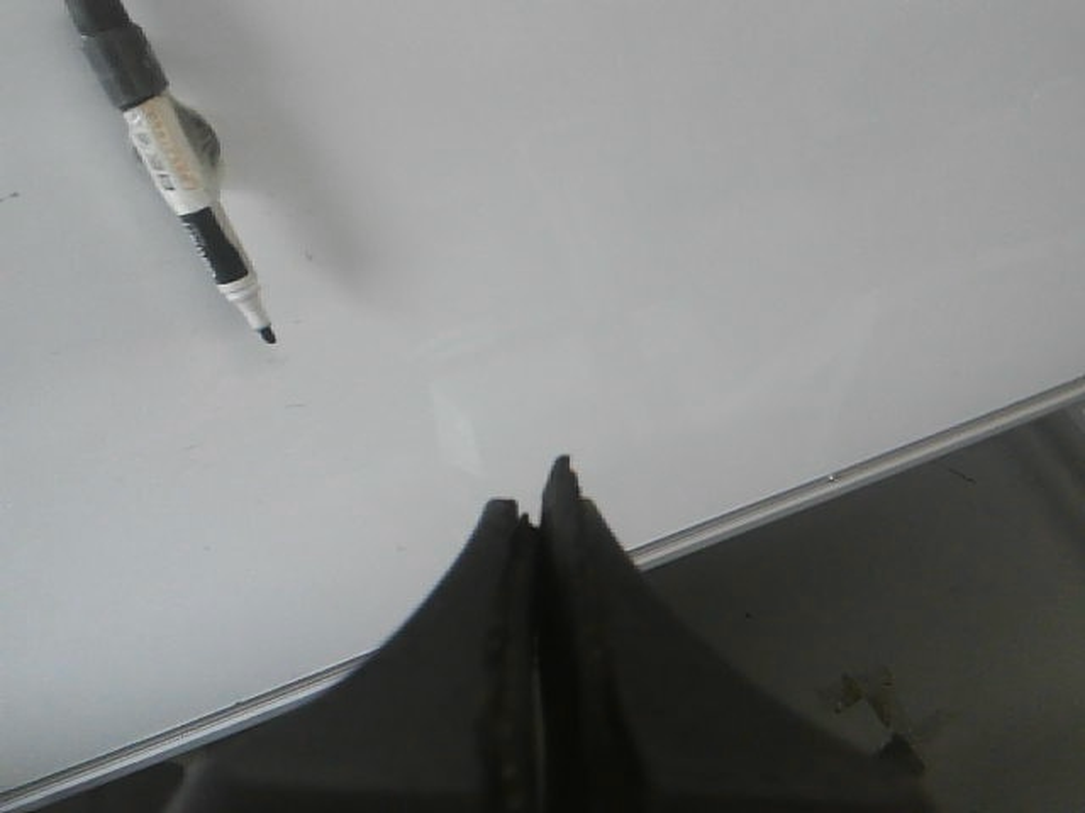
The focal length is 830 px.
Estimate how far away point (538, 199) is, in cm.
35.7
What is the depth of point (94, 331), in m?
0.329
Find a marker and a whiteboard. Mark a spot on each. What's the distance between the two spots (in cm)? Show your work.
Marker: at (178, 170), depth ≈ 28.8 cm
Whiteboard: at (678, 254), depth ≈ 38.9 cm
Offset in the image plane ≈ 18.9 cm
Depth offset = 38.9 - 28.8 = 10.1 cm
Straight-line distance = √(offset in the image plane² + depth offset²) = √(18.9² + 10.1²) = 21.4 cm
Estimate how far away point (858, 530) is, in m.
1.191
